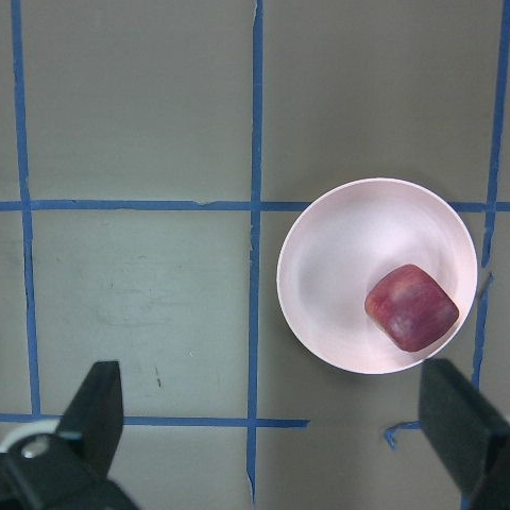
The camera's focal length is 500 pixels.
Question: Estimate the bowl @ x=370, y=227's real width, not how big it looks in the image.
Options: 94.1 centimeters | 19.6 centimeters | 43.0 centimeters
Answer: 19.6 centimeters

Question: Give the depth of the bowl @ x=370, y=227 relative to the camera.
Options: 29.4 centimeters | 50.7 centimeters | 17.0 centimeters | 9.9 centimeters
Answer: 50.7 centimeters

